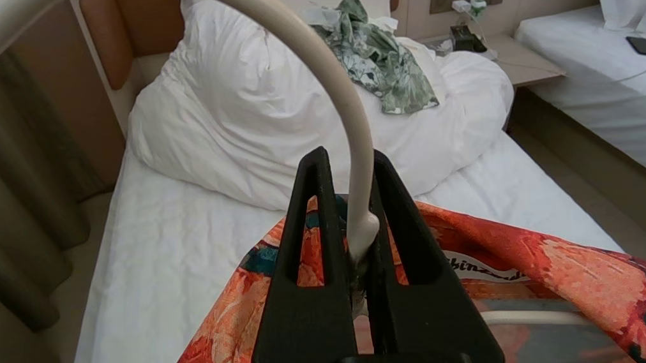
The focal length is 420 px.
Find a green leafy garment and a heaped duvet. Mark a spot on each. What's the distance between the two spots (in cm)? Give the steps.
Green leafy garment: pixel (382, 59), depth ≈ 103.2 cm
Heaped duvet: pixel (255, 122), depth ≈ 102.0 cm
Offset in the image plane ≈ 35.3 cm
Depth offset = 103.2 − 102.0 = 1.2 cm
Straight-line distance = √(offset in the image plane² + depth offset²) = √(35.3² + 1.2²) = 35.3 cm
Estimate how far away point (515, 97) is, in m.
2.100
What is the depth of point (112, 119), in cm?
191.8
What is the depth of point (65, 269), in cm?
175.3
